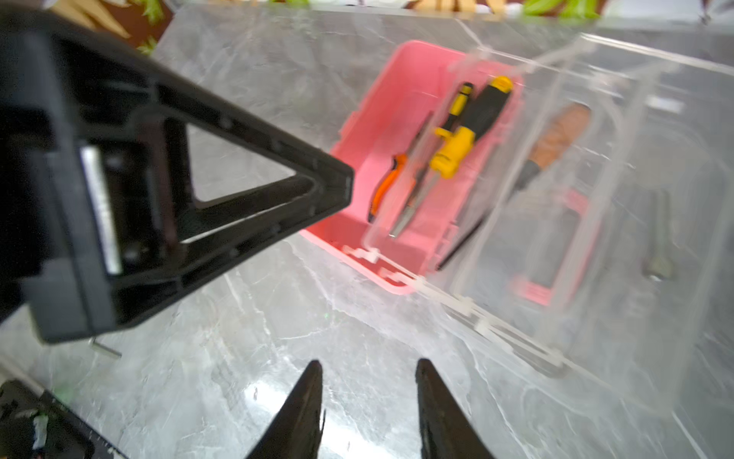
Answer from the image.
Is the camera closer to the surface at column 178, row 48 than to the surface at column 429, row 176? Nope.
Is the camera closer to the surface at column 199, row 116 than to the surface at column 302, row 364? Yep.
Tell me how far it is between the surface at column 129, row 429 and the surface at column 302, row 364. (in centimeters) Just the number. 24.5
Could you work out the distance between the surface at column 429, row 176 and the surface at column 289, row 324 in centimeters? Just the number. 23.9
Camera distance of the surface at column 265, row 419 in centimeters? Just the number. 30.2
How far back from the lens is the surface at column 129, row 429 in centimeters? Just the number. 33.1
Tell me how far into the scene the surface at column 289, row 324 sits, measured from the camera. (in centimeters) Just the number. 32.7
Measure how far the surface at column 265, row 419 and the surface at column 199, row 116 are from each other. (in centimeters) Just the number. 34.1
